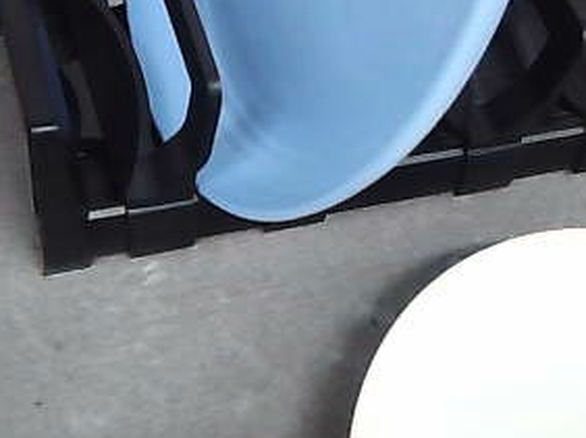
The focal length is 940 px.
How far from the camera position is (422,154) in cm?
35.4

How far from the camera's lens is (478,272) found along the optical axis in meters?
0.327

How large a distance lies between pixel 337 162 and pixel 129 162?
0.084 meters

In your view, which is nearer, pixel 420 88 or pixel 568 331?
pixel 420 88

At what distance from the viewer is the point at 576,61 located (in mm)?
330

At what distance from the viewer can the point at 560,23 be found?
0.336m

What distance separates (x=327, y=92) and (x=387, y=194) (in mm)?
69

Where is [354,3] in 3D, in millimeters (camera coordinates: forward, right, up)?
(292, 19, 66)

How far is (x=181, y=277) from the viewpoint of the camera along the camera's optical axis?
0.336 meters

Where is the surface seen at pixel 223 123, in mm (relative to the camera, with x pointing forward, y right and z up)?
(331, -24, 33)

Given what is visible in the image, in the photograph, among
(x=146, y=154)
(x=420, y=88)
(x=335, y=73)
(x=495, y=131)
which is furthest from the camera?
(x=495, y=131)

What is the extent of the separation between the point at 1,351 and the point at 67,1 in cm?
13.9

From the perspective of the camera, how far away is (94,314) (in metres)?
0.323

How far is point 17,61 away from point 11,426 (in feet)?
0.371

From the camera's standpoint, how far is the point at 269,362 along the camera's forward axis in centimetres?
32.4

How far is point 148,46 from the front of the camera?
35.8 cm

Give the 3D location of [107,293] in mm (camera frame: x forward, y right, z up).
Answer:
(327, -65, -26)

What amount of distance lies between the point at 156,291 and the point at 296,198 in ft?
0.241

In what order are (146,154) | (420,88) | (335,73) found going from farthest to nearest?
(146,154)
(335,73)
(420,88)

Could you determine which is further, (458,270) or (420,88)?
(458,270)

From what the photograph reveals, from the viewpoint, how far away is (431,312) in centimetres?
31.8

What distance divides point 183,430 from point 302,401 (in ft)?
0.136

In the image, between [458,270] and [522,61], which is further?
[522,61]
